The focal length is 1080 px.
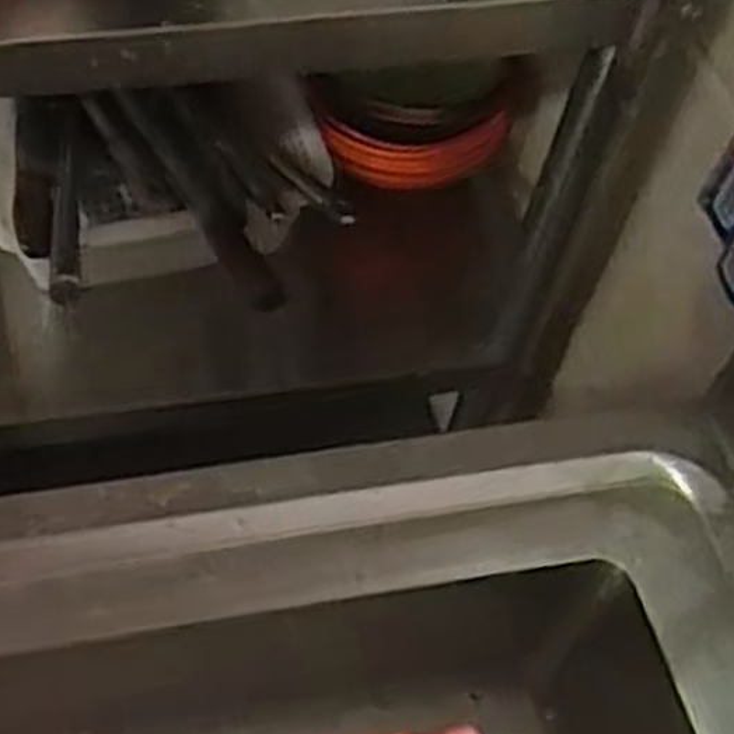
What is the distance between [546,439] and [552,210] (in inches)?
8.80

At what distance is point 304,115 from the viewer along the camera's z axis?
90.3 cm

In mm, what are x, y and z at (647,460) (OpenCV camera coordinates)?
(163, 51, 679)

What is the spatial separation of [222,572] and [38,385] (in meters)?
0.350

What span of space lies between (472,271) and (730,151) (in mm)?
349

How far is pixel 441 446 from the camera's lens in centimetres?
66.0

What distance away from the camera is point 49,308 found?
90.4cm

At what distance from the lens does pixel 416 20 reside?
604 mm

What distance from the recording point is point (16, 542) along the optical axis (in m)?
0.605

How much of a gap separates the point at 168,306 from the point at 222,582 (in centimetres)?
37.4

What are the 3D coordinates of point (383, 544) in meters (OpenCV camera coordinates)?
(0.007, 0.097, 0.635)

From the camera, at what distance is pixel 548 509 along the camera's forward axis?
2.143ft

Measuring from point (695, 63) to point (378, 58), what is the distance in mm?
219

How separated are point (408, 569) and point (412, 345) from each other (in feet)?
1.452

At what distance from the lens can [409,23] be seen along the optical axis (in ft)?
1.988

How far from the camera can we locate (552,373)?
36.33 inches

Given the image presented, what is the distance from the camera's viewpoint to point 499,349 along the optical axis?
920 millimetres

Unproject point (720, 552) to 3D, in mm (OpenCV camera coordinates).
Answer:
(195, 100, 657)
